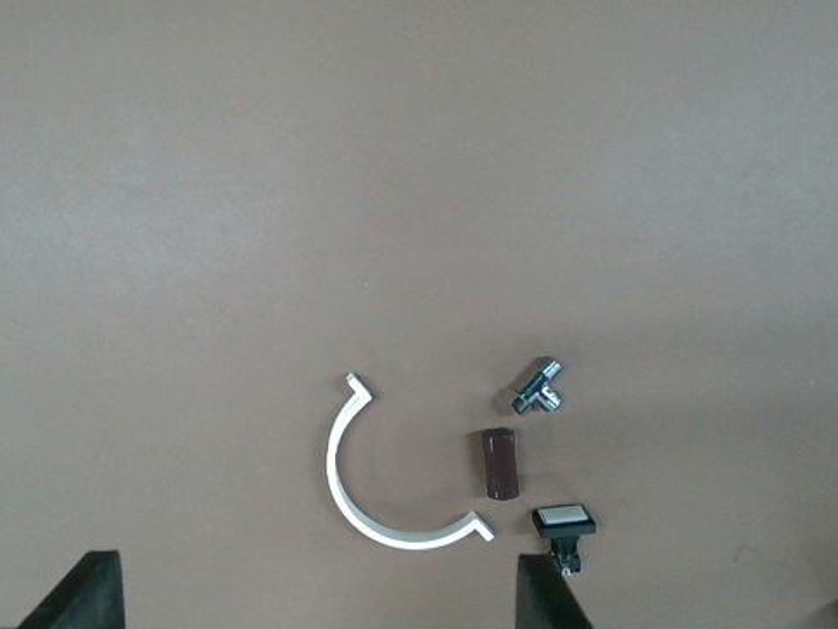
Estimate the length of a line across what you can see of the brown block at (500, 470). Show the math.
Actual size ~ 6.5 cm
Endpoints: (497, 430), (503, 500)
Size in pixels = sqrt((503 - 497)**2 + (500 - 430)**2) = 70 px
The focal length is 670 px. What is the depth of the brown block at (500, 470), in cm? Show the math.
Distance from the camera = focal length * actual size / size in pixels = 670 * 6.5 / 70 = 62.2 cm
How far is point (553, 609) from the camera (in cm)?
12.3
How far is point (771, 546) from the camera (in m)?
0.642
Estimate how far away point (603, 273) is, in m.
0.614
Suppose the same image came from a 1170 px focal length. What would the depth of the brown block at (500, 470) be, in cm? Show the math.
Distance from the camera = focal length * actual size / size in pixels = 1170 * 6.5 / 70 = 108.6 cm
